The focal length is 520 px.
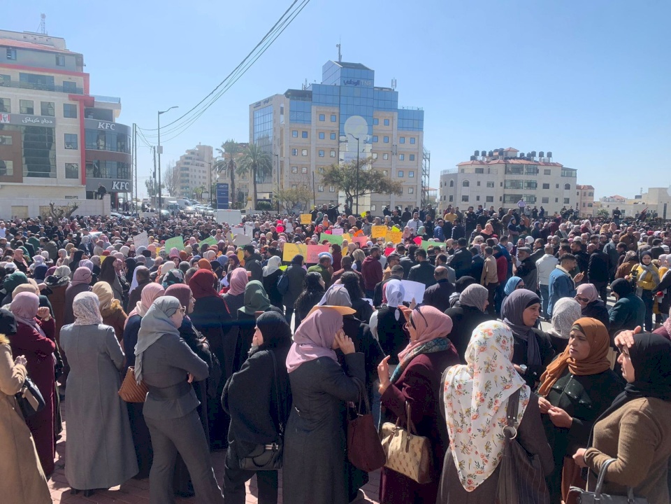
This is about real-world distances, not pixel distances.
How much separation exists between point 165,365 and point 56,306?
4.10 meters

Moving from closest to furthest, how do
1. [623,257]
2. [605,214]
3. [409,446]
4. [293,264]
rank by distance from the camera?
[409,446], [293,264], [623,257], [605,214]

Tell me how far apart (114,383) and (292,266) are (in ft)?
15.0

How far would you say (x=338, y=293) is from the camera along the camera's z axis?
4648 mm

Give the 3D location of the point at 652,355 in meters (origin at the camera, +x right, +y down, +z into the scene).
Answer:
(1.69, 0.55, 2.75)

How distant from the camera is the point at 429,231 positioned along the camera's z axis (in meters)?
20.8

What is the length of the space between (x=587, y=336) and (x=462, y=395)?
1053 mm

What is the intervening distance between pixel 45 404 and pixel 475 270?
7.33m

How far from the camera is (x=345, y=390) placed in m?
3.46

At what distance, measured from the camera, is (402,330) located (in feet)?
18.8

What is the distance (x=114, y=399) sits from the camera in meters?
4.54

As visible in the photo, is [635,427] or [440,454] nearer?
[635,427]

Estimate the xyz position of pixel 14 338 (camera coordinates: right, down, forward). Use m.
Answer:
(-2.81, 0.76, 4.52)

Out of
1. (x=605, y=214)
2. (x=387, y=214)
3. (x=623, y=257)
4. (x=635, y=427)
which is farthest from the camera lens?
(x=605, y=214)

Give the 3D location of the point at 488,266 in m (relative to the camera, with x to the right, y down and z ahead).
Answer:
(2.87, 0.27, 9.71)

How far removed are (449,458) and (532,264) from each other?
24.6 feet

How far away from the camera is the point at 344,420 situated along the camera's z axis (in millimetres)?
3758

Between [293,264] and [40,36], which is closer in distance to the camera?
[293,264]

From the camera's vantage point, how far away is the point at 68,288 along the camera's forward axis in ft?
22.6

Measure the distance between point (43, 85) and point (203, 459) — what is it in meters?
65.0

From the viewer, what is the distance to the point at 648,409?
270 cm

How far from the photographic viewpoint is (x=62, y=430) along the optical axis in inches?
235

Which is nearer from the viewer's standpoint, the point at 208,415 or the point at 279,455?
the point at 279,455
